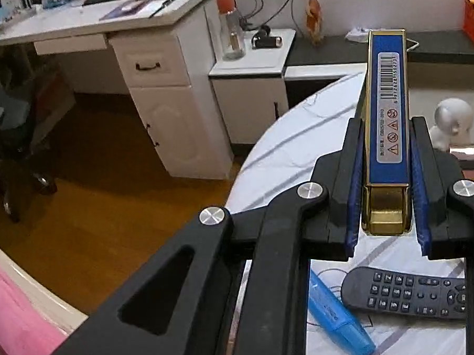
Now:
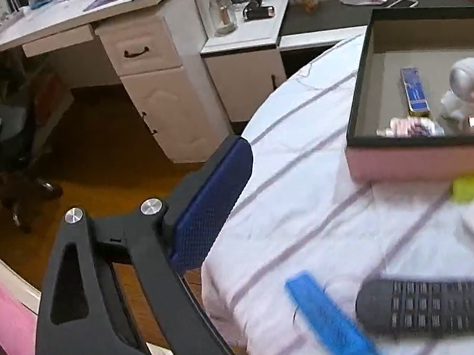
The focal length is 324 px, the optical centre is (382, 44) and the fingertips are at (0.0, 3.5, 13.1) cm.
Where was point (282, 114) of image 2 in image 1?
[289, 136]
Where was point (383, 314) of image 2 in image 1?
[362, 296]
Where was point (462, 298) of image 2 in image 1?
[429, 291]
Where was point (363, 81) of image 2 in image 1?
[361, 113]
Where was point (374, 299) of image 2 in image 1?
[357, 283]
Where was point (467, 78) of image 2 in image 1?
[449, 115]
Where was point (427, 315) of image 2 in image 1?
[399, 301]
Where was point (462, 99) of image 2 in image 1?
[444, 133]
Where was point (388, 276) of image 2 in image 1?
[371, 268]
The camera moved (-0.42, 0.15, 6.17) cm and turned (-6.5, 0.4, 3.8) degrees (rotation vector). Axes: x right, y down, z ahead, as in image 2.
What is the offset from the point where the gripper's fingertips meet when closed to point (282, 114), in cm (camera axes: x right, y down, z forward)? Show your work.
Same point in image 1: (289, 136)
Lens distortion: too large to triangulate
Depth ≈ 35.2 cm
Right of the camera ≈ -11.4 cm
Down from the camera ≈ 8.1 cm
From the fingertips = (right, down, depth) − fingertips = (-11.4, 8.1, 35.2) − (0.0, 3.5, 13.1) = (-11.4, 4.6, 22.1) cm
Between the fingers? no
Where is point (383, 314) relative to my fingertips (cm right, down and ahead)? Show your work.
Same point in image 1: (362, 296)
Lens distortion: significant, but it mostly cancels in the depth
With the camera's turn undone = (362, 296) rotated by (6.5, -0.4, -3.8) degrees = (376, 242)
Shift in y = 242 − 314 = -72 px
Pixels from centre = 242 − 44 = 198 px
Depth = (focal length × move down − pixels from centre × move ahead) / shift = (324 × 0.15 − 198 × 6.17) / (-72) = (48.6 − 1221.66) / (-72) = -1173.06 / (-72) = 16.3 cm
Right of the camera ≈ 0.0 cm
Down from the camera ≈ 18.4 cm
From the fingertips = (right, down, depth) − fingertips = (0.0, 18.4, 16.3) − (0.0, 3.5, 13.1) = (0.0, 14.9, 3.2) cm
Between the fingers? no
